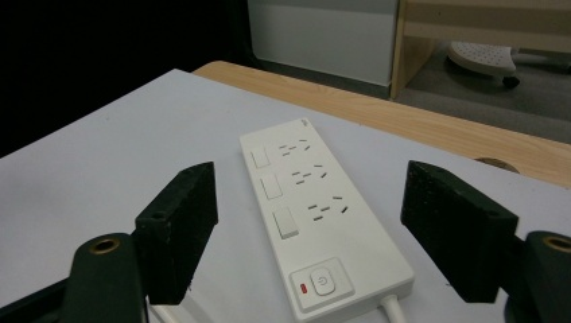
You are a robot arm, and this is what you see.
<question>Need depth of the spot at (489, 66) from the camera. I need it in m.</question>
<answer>1.42 metres</answer>
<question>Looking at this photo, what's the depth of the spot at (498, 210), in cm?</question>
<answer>7 centimetres</answer>
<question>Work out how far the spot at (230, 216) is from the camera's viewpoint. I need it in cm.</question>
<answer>28 centimetres</answer>
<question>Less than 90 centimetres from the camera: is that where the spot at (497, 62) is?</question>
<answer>no</answer>
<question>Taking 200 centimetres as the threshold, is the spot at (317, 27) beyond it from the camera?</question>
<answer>no</answer>
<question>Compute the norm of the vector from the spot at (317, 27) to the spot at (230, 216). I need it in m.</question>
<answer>1.41 metres</answer>
